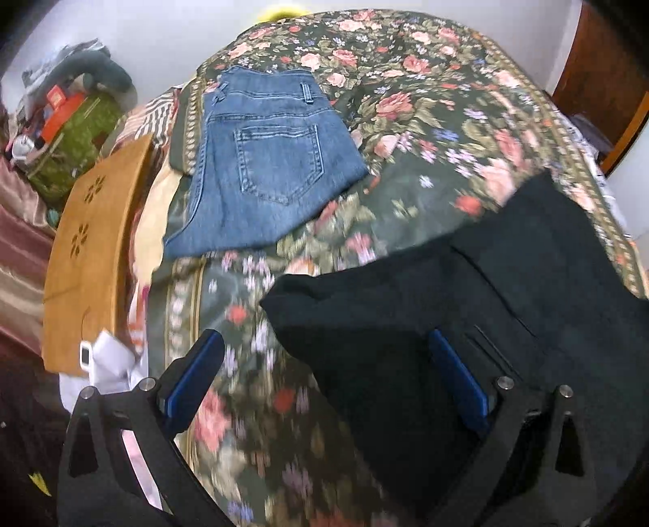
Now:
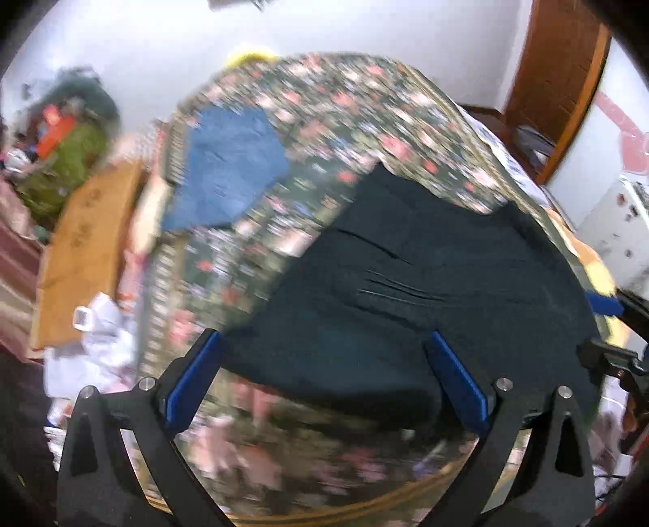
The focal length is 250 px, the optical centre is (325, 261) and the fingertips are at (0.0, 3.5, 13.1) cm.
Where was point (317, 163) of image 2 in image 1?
[424, 175]
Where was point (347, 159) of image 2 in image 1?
[468, 169]
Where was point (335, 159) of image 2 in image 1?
[450, 168]
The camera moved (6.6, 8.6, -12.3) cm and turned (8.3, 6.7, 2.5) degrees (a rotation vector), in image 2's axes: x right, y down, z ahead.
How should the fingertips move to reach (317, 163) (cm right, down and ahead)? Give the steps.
In image 1: (424, 175)
Lens distortion: too large to triangulate
Depth ≈ 32.5 cm
Right of the camera ≈ -1.1 cm
Down from the camera ≈ -13.5 cm
Offset = (right, down, depth) - fingertips = (-1.1, -13.5, 32.5) - (0.0, 3.5, 13.1) = (-1.1, -17.0, 19.4) cm
Would closing now pinch that exact spot? no
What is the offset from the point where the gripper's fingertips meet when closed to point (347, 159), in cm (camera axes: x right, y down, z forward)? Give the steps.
In image 1: (468, 169)
Lens distortion: too large to triangulate
Depth ≈ 32.8 cm
Right of the camera ≈ 3.0 cm
Down from the camera ≈ -14.3 cm
Offset = (right, down, depth) - fingertips = (3.0, -14.3, 32.8) - (0.0, 3.5, 13.1) = (3.0, -17.8, 19.7) cm
Would closing now pinch that exact spot? no
